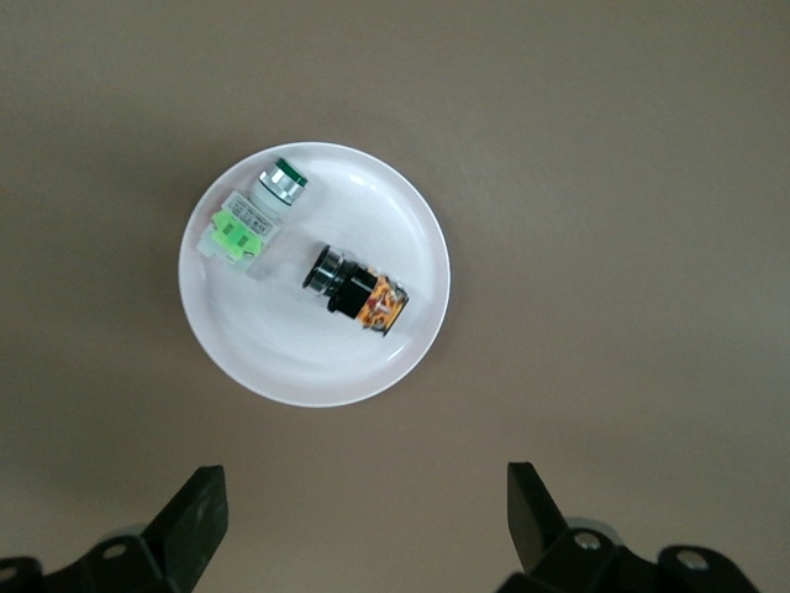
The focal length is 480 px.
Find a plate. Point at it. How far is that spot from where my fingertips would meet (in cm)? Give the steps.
Where the fingertips would meet: at (366, 472), depth ≈ 16.4 cm
Plate: at (267, 330), depth ≈ 34.9 cm
Forward = object depth − fingertip depth = 34.9 − 16.4 = 18.5 cm
Right of the fingertips ≈ -8.5 cm
Down from the fingertips ≈ -3.6 cm
Straight-line distance = √(forward² + right² + down²) = √(18.5² + (-8.5)² + (-3.6)²) = 20.7 cm
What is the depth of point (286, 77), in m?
0.31
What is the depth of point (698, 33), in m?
0.32
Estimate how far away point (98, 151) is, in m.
0.32
